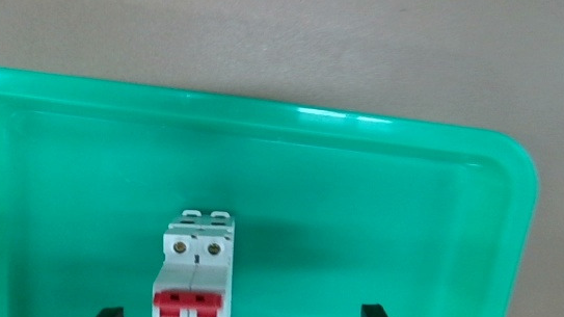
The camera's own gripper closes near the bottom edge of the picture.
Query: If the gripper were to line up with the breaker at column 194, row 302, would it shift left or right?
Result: left
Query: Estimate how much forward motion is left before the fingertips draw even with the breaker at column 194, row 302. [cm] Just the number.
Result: 1.8
